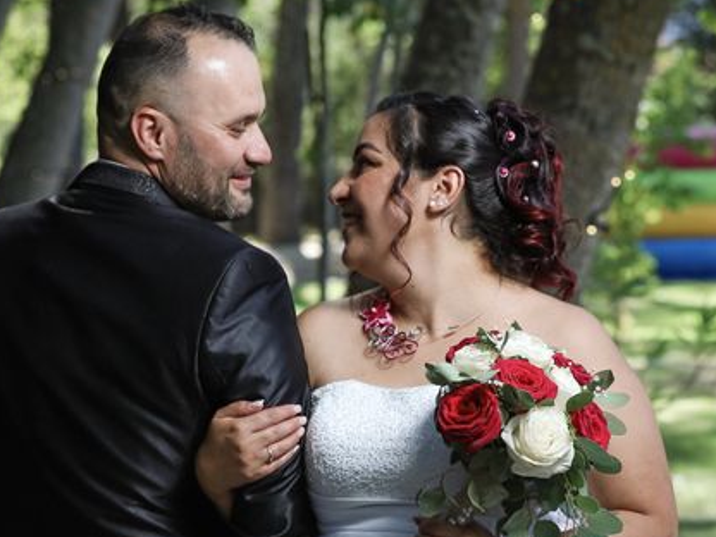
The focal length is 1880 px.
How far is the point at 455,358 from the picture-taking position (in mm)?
3303

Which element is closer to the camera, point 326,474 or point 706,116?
point 326,474

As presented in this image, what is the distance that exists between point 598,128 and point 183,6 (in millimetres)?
2466

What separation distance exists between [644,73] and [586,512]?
2.83m

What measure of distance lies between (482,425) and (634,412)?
452 millimetres

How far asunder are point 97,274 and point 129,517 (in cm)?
43

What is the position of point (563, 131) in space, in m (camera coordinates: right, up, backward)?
(0.63, 0.42, -5.74)

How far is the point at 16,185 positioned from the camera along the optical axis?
9.81 m

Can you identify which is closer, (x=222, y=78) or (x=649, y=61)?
(x=222, y=78)

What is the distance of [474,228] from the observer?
377 cm

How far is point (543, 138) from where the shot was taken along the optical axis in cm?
378

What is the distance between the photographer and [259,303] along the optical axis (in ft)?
10.9

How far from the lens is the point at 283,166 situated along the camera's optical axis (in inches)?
1279

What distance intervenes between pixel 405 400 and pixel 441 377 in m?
0.35

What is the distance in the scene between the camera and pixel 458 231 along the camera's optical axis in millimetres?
3764

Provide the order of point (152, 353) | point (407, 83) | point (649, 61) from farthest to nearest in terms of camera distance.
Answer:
1. point (407, 83)
2. point (649, 61)
3. point (152, 353)

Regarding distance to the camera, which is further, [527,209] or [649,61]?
[649,61]

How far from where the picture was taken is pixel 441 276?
12.4 feet

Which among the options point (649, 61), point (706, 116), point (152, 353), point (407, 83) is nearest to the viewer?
point (152, 353)

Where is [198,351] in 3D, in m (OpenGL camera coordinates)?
(-0.28, -0.15, -3.28)

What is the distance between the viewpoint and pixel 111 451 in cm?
331

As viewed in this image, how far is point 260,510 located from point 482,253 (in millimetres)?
750

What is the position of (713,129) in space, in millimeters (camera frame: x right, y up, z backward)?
(6264, 2442, -33185)
